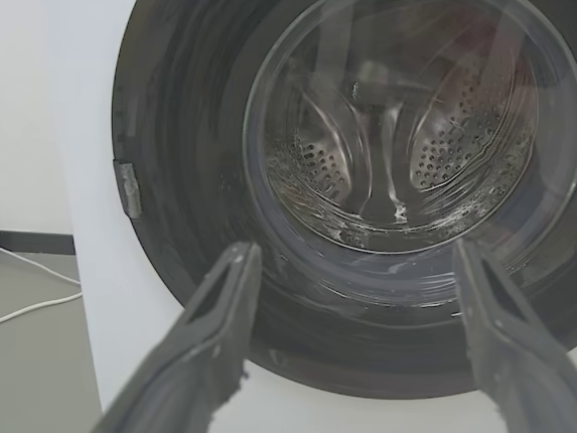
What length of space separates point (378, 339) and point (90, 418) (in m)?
0.506

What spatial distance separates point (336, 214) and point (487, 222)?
0.529ft

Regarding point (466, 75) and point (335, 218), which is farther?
point (335, 218)

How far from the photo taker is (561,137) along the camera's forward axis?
1.420ft

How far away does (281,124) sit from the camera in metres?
0.461

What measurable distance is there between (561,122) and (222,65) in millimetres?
304

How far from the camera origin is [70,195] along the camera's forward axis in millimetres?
468

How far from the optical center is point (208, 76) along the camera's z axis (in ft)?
1.317

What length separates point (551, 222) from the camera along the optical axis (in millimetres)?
446

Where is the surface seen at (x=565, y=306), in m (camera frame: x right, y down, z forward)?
(0.263, 0.087, 0.439)

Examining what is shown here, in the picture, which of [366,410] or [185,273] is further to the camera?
[366,410]

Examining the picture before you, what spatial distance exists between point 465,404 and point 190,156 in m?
0.405

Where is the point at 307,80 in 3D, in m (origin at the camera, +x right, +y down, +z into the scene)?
(0.017, -0.121, 0.443)

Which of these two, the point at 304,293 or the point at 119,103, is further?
the point at 304,293

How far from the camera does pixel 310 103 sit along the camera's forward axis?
458mm

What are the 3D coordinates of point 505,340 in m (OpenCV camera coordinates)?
(0.031, 0.018, 0.068)

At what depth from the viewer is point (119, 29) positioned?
403 millimetres

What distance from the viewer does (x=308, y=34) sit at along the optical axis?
412mm

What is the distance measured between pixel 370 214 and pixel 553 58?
0.228 meters

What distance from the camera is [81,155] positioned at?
45.0cm

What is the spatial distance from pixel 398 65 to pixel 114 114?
238 millimetres
